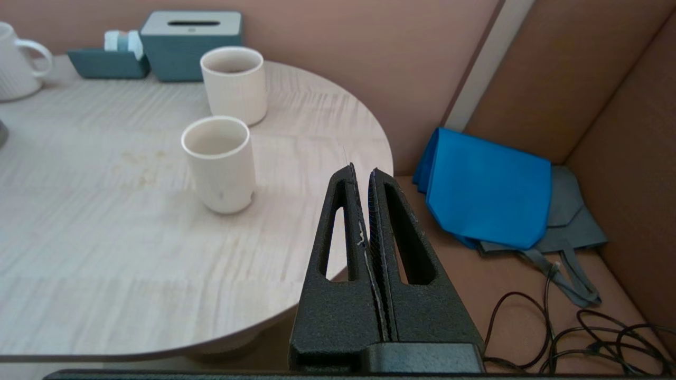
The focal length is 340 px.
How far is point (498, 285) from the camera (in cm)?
73.1
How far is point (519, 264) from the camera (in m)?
0.77
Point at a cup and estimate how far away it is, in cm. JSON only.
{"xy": [243, 106], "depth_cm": 53.0}
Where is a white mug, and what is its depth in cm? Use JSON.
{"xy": [19, 75], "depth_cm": 55.7}
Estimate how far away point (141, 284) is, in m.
0.35
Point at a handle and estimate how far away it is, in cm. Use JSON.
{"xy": [29, 44], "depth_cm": 54.9}
